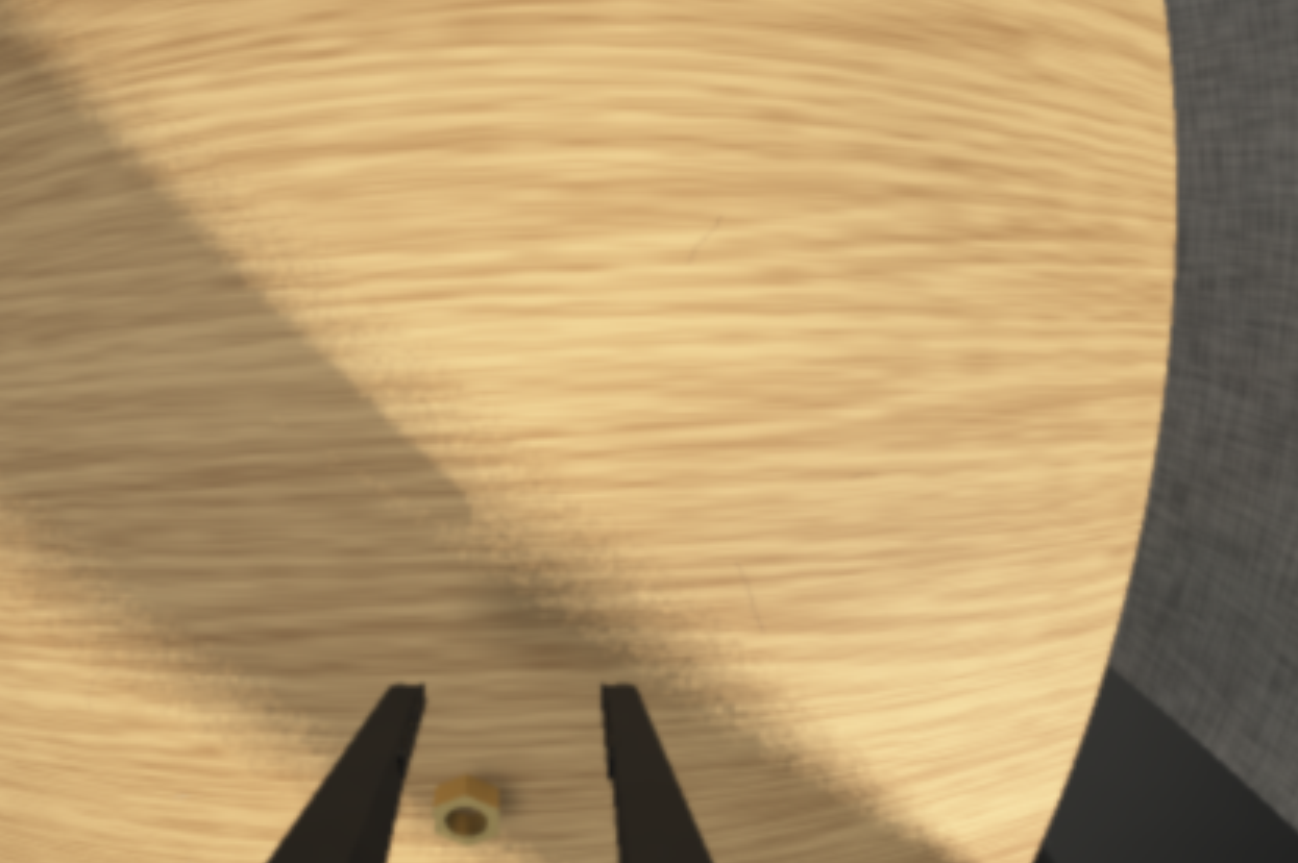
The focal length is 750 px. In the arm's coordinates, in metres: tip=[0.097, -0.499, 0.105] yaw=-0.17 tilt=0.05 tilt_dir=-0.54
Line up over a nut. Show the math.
Nut: pixel (467, 823)
Where the gripper would land: (513, 620)
Gap right in the picture ≈ -0.014 m
Gap up in the picture ≈ -0.058 m
Picture right, in the arm's axes = (cos(yaw), sin(yaw)) = (cos(-0.17), sin(-0.17)) = (0.986, -0.169)
Picture up, in the arm's axes = (-sin(yaw), cos(yaw)) = (0.169, 0.986)
Move = gap right × picture right + gap up × picture up = -0.014 × (0.986, -0.169) + (-0.058) × (0.169, 0.986) = (-0.024, -0.055) m
Goal = tip + move = (0.097, -0.499) + (-0.024, -0.055) = (0.073, -0.554) m
Length of the move = √((-0.024)² + (-0.055)²) = 0.060 m
Lined up before moving (within 0.02 m)? 0.060 ≥ 0.02, so no
